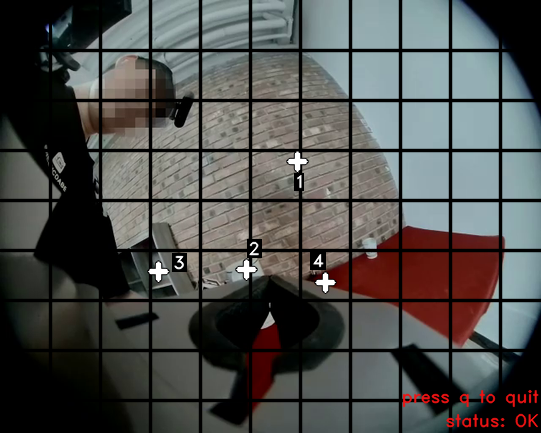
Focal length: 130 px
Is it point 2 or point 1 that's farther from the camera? point 1
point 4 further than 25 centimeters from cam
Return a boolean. true
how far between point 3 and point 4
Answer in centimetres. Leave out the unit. 100.1
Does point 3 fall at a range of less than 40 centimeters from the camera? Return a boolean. false
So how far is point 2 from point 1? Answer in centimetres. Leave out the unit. 57.8
